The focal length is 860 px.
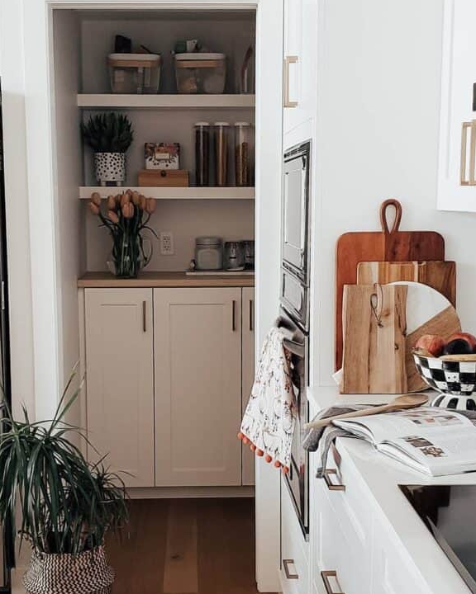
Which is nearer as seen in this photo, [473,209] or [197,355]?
[473,209]

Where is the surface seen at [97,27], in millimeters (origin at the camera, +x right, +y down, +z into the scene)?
(-644, -1240, 3947)

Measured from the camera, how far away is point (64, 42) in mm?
3371

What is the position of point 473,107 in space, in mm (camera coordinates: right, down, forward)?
(396, -319, 1458)

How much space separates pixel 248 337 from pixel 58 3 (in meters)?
1.60

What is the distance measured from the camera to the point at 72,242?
11.5 ft

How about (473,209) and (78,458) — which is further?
(78,458)

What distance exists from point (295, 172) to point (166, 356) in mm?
1453

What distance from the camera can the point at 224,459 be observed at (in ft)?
12.5

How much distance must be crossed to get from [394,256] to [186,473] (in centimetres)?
195

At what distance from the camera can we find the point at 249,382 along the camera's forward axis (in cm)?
373

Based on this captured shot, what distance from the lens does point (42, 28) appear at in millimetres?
2750

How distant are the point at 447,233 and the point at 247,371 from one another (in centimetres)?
166

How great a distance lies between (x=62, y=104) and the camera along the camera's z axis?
10.8 ft

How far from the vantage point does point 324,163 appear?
2.17 metres

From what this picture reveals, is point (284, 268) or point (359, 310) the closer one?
point (359, 310)

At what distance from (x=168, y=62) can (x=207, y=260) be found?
943 millimetres

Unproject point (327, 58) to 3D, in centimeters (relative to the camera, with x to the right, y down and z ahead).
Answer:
(22, -59, 213)

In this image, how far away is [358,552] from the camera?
1634 mm

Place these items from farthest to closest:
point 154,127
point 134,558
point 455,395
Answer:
1. point 154,127
2. point 134,558
3. point 455,395

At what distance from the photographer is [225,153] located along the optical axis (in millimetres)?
3884

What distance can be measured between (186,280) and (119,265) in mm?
312

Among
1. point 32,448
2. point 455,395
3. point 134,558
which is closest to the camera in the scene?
point 455,395
